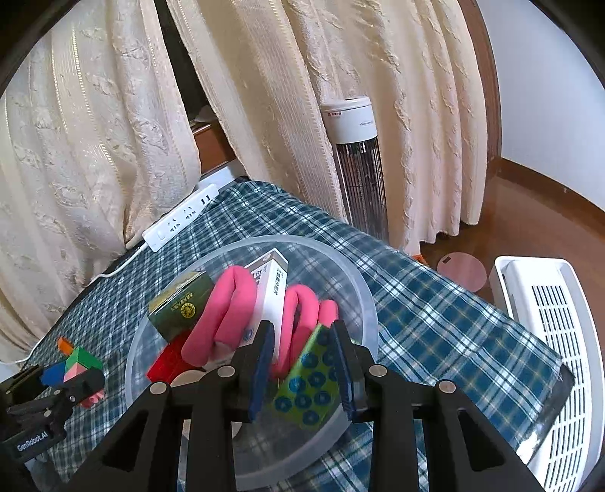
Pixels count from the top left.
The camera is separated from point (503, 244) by 99.2 centimetres.
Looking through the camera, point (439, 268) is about 103.7 centimetres away.
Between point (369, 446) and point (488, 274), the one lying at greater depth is point (488, 274).
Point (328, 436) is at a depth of 9.1 centimetres.
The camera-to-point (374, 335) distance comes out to 12.7 centimetres.
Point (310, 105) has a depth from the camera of 37.0 centimetres.
